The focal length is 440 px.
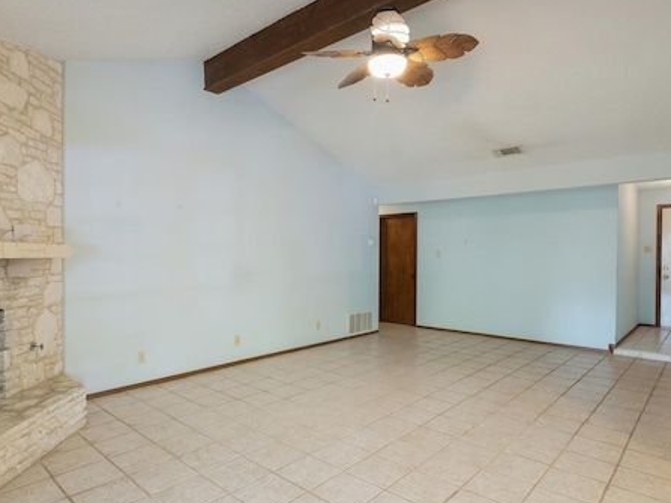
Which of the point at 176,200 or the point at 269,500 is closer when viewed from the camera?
the point at 269,500

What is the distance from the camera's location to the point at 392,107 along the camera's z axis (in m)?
4.78

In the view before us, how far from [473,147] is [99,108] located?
3948mm

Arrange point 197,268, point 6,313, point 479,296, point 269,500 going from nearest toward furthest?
point 269,500, point 6,313, point 197,268, point 479,296

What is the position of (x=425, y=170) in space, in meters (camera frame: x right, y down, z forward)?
(1.24, -1.12, 6.05)

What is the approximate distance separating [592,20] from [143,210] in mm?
3954

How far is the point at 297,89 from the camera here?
15.7 feet

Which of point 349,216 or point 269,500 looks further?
point 349,216

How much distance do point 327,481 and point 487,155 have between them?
418cm

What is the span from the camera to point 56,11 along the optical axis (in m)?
2.79

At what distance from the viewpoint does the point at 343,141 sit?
5763 millimetres

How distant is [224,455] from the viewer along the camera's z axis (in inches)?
110

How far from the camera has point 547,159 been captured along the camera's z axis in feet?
16.8

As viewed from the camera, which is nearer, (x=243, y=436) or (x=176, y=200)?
(x=243, y=436)

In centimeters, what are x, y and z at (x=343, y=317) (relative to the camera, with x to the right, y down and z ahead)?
(11, 97, 639)

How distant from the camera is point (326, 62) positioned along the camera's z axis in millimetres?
4153

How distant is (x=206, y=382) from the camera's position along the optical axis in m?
4.32

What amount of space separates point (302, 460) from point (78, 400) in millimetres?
1741

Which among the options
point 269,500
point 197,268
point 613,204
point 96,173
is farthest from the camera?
point 613,204

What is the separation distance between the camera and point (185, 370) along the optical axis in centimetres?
446

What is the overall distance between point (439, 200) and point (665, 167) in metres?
2.77

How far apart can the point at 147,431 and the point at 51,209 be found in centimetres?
193

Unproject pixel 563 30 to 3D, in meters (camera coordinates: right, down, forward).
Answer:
(1.66, -1.61, 3.22)
